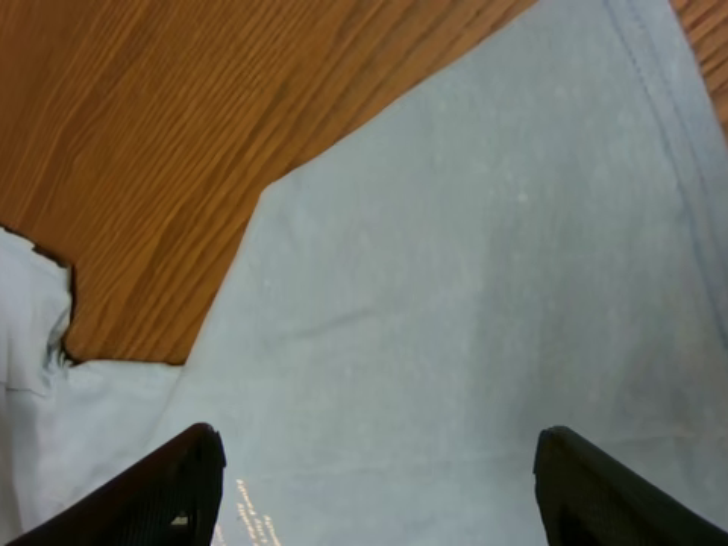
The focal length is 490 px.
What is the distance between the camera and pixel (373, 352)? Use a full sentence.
Along the camera's viewing axis, pixel (373, 352) is 225 mm out.

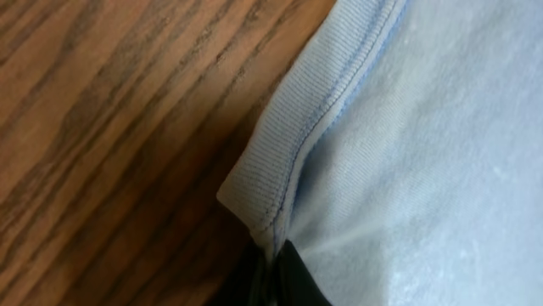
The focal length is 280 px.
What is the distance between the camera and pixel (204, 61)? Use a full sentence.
Along the camera's viewing axis, pixel (204, 61) is 90 mm out.

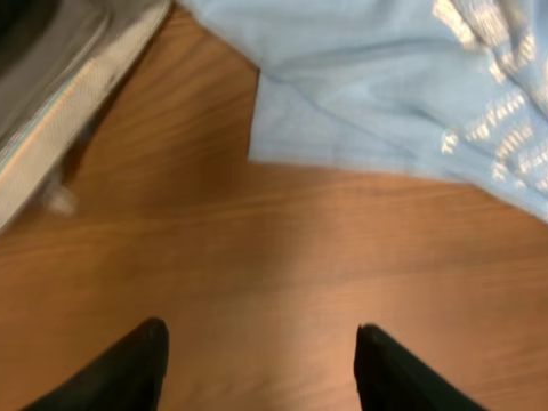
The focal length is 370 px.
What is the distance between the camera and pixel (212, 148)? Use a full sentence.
Along the camera's viewing axis, pixel (212, 148) is 274 mm out.

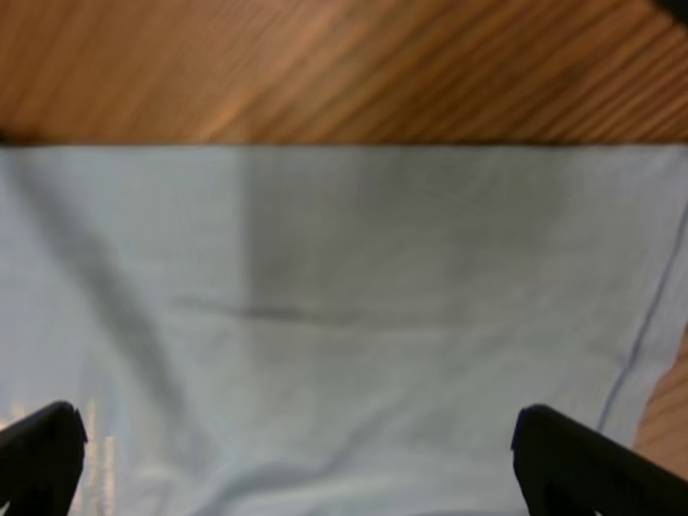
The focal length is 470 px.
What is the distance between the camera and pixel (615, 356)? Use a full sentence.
Along the camera's viewing axis, pixel (615, 356) is 201 mm out.

